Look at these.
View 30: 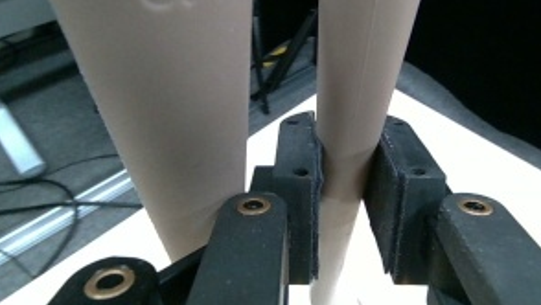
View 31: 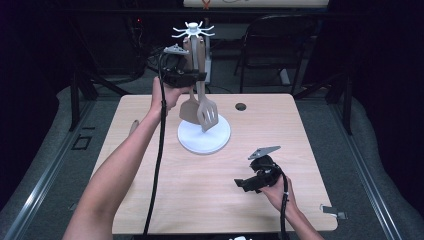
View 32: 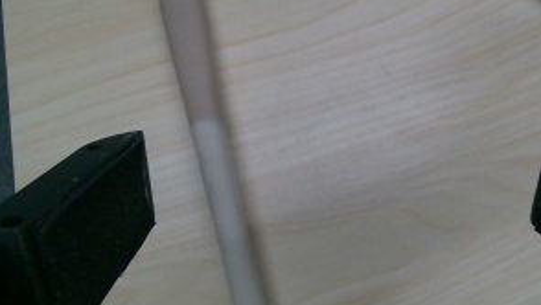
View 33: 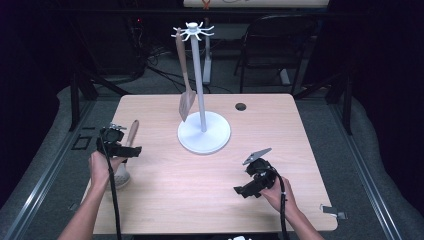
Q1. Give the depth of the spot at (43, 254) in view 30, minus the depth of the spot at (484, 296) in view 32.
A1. 100.5 cm

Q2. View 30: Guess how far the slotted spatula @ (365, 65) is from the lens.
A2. 7.6 cm

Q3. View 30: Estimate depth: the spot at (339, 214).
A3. 11.0 cm

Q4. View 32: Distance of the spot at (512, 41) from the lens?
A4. 19.6 cm

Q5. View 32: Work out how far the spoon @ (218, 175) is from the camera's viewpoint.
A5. 19.1 cm

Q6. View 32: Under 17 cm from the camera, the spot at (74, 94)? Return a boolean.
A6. false

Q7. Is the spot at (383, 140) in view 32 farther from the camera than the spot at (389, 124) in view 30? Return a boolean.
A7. true

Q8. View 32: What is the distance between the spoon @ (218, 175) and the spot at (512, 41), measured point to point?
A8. 16.6 cm

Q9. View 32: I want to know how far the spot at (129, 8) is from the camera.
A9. 23.9 cm

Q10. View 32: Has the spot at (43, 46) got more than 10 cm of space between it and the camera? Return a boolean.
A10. true

